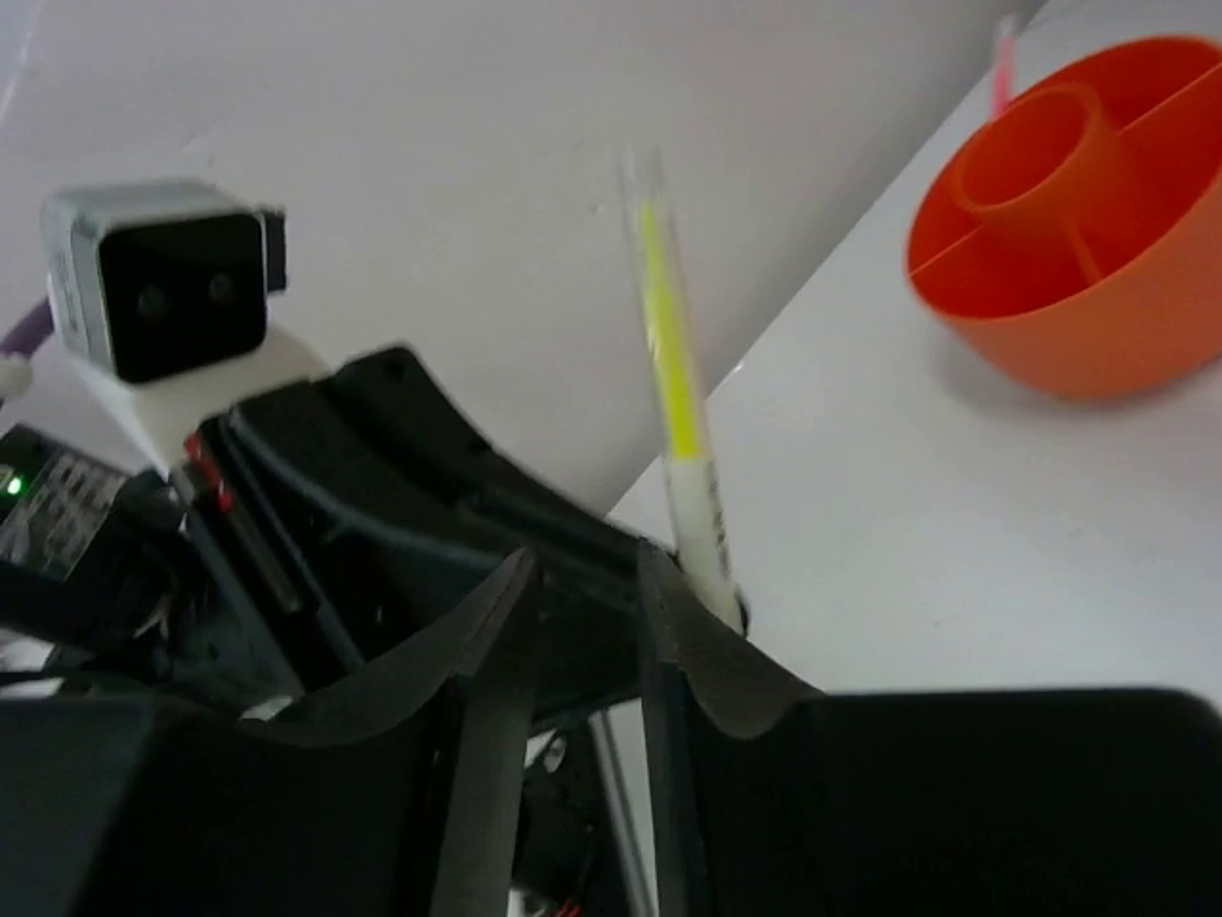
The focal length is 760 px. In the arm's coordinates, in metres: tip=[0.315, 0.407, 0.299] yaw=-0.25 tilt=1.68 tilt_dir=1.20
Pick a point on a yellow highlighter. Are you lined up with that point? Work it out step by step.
Yellow highlighter: pixel (694, 495)
Spot straight below the gripper: (1175, 898)
Error right in the picture ≈ 0.024 m (as if seen from straight overhead; perspective puts the point's pixel left of the landing spot)
Error up in the picture ≈ 0.003 m
Picture right, in the arm's axes = (cos(yaw), sin(yaw)) = (cos(-0.25), sin(-0.25)) = (0.969, -0.247)
Picture up, in the arm's axes = (-sin(yaw), cos(yaw)) = (0.247, 0.969)
Move = error right × picture right + error up × picture up = 0.024 × (0.969, -0.247) + 0.003 × (0.247, 0.969) = (0.024, -0.003) m
New position = tip + move = (0.315, 0.407) + (0.024, -0.003) = (0.339, 0.404) m
Length of the move = √(0.024² + (-0.003)²) = 0.024 m
Lined up (within 0.02 m)? 0.024 ≥ 0.02, so no
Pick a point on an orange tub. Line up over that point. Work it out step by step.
Orange tub: pixel (1066, 237)
Spot straight below the gripper: (1175, 898)
Error right in the picture ≈ 0.112 m (as if seen from straight overhead; perspective puts the point's pixel left of the landing spot)
Error up in the picture ≈ 0.203 m
Picture right, in the arm's axes = (cos(yaw), sin(yaw)) = (cos(-0.25), sin(-0.25)) = (0.969, -0.247)
Picture up, in the arm's axes = (-sin(yaw), cos(yaw)) = (0.247, 0.969)
Move = error right × picture right + error up × picture up = 0.112 × (0.969, -0.247) + 0.203 × (0.247, 0.969) = (0.159, 0.169) m
New position = tip + move = (0.315, 0.407) + (0.159, 0.169) = (0.474, 0.576) m
Length of the move = √(0.159² + 0.169²) = 0.232 m
Lined up already (within 0.02 m)? 0.232 ≥ 0.02, so no
